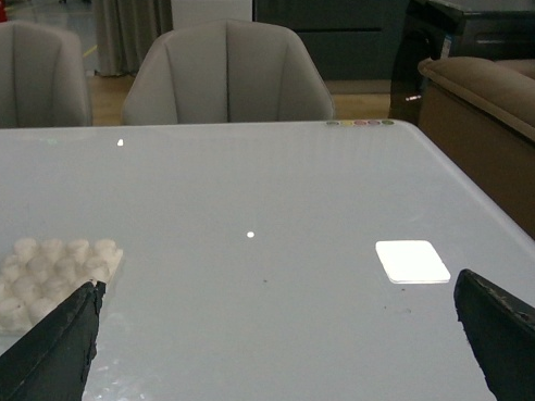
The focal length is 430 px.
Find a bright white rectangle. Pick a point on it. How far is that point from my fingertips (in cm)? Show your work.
Where the fingertips would meet: at (257, 286), depth: about 10.0 cm
Bright white rectangle: at (410, 260), depth: about 51.5 cm
Forward = object depth - fingertip depth = 51.5 - 10.0 = 41.5 cm
Right of the fingertips: about 21.6 cm
Down from the fingertips: about 6.3 cm
Straight-line distance = sqrt(forward^2 + right^2 + down^2) = sqrt(41.5^2 + 21.6^2 + 6.3^2) = 47.2 cm
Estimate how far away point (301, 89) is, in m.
0.91
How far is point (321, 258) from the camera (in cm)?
52.1
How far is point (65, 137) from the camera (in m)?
0.87
